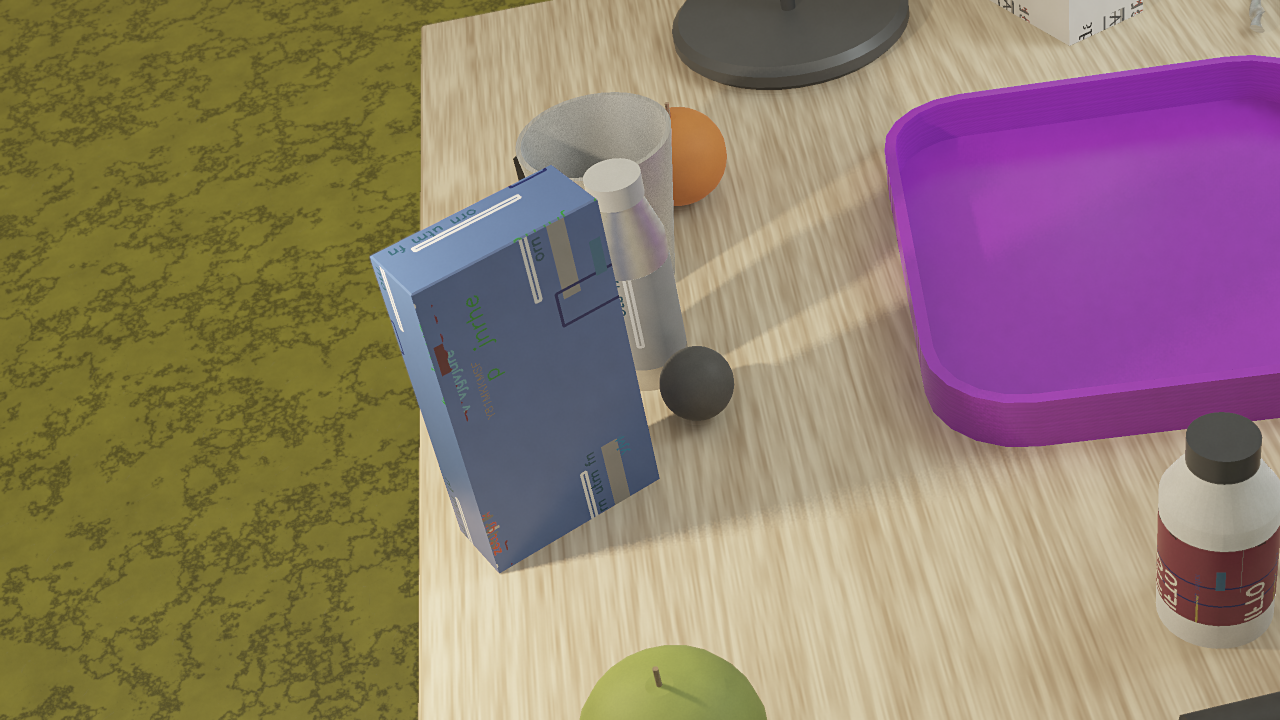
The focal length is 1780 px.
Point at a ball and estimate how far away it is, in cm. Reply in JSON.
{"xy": [696, 383], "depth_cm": 92.3}
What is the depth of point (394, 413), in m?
2.145
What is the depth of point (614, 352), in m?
0.859
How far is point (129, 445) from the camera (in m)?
2.184
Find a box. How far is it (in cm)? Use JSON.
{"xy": [521, 363], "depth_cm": 82.9}
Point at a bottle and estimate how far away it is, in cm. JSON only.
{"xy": [639, 267], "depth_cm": 92.3}
